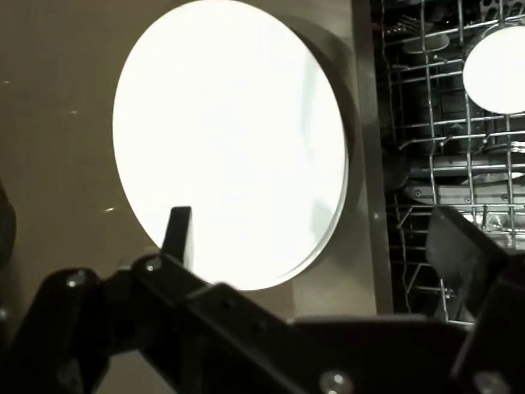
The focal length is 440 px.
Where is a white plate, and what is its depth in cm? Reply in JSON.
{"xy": [230, 139], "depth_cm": 31.4}
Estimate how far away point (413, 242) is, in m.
0.60
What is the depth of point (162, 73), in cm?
33.2
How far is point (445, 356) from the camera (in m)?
0.09
